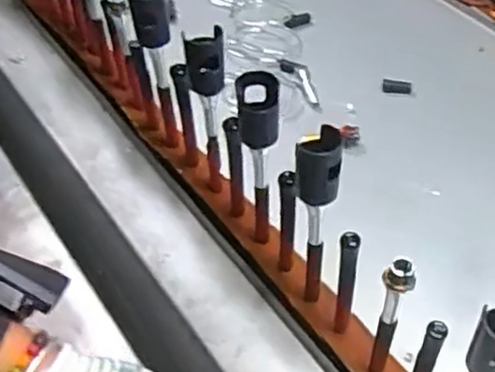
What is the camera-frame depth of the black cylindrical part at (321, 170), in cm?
60.3
